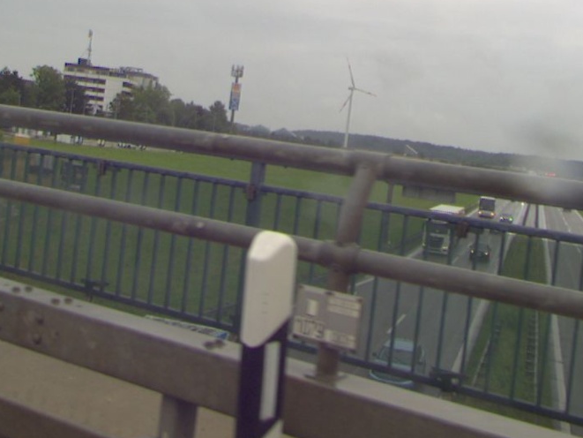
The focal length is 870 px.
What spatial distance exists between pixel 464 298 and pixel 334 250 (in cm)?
77

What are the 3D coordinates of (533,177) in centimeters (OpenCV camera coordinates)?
(59, -10, 218)

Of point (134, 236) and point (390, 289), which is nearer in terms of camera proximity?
point (390, 289)

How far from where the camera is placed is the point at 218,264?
209 inches

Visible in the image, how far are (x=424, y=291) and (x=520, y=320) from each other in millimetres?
504

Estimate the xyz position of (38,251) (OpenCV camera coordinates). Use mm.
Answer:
(-1787, 218, 6055)

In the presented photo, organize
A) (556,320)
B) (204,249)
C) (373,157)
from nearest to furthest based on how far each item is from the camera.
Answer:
(373,157), (556,320), (204,249)

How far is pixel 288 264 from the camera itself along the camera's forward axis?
5.18 meters

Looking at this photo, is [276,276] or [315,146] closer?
[315,146]

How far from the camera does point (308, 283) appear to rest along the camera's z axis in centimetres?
507

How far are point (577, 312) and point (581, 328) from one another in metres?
0.08

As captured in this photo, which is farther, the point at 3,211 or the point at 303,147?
the point at 3,211

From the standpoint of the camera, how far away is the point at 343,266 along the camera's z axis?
5.04 metres

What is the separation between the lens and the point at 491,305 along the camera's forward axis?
4.62 m

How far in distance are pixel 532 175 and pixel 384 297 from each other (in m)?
2.72

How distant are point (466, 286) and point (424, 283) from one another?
227 mm

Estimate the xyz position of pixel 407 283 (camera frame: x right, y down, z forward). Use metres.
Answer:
(0.63, 0.33, 4.86)

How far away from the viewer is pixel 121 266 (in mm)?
5665

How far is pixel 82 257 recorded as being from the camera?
5.87 m

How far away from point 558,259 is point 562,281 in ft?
0.35

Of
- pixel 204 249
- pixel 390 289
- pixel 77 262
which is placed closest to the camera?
pixel 390 289

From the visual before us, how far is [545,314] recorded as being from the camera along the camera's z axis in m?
4.54

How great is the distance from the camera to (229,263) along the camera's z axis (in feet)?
17.4
